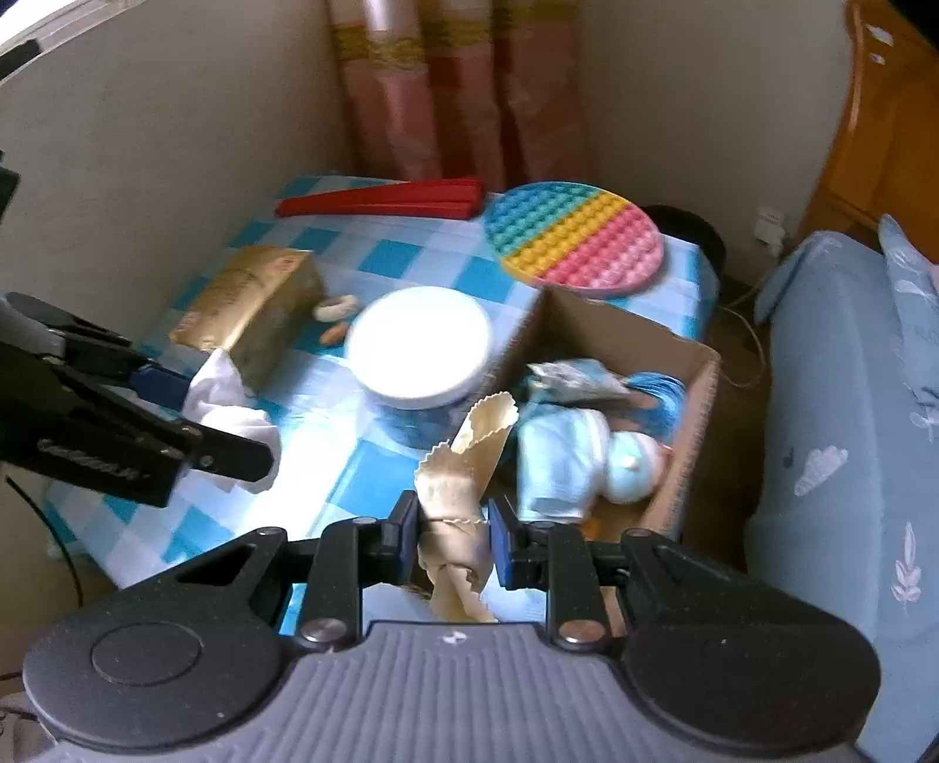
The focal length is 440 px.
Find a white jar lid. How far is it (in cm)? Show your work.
Pixel: (418, 345)
Opposite edges: (345, 348), (491, 348)
Apparent size = 491 − 345 = 146 px
Real size ≈ 9.5 cm
Distance = focal length × real size / apparent size = 440 × 9.5 / 146 = 28.6 cm
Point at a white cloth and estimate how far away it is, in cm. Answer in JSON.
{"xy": [216, 398], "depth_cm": 18.8}
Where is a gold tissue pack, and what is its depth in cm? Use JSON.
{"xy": [256, 306], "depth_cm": 32.5}
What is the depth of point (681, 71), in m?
0.662
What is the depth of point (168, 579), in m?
0.066
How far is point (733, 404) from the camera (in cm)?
87.3
